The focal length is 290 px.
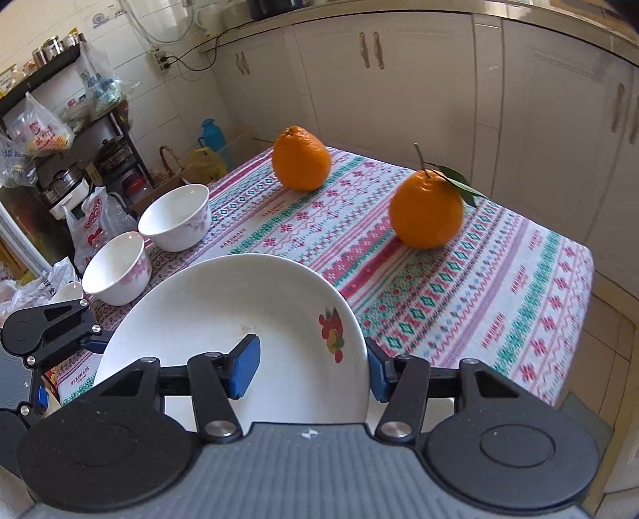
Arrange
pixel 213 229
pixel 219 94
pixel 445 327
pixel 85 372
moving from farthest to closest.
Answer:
pixel 219 94
pixel 213 229
pixel 85 372
pixel 445 327

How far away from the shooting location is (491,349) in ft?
0.71

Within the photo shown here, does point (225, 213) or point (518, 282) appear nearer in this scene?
point (518, 282)

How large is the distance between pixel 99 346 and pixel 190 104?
1.87 m

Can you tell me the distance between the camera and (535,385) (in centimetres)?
18.3

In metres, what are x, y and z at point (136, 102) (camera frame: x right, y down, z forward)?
(-1.017, -1.011, 1.324)

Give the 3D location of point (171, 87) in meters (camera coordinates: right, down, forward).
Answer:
(-0.834, -1.133, 1.408)

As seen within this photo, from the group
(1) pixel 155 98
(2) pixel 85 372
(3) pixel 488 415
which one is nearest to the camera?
(3) pixel 488 415

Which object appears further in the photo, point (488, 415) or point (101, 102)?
point (101, 102)

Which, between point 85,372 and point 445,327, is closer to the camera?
point 445,327

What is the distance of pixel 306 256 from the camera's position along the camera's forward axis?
1.096 feet

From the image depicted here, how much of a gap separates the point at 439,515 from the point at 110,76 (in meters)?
1.50

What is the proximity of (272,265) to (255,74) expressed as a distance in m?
1.56

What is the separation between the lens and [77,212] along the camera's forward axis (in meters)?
1.10

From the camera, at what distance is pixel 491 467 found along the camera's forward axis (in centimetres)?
4.0

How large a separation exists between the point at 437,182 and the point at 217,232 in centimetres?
29.4

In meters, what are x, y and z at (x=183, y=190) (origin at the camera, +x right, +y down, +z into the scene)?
(-0.189, -0.126, 0.409)

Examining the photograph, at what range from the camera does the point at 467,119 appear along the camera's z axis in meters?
0.74

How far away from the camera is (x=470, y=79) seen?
63.7cm

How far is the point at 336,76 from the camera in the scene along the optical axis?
99.3cm

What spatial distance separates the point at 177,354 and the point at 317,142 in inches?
12.54

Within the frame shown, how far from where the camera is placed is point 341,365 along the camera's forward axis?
131 mm

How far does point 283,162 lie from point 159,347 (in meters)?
0.29
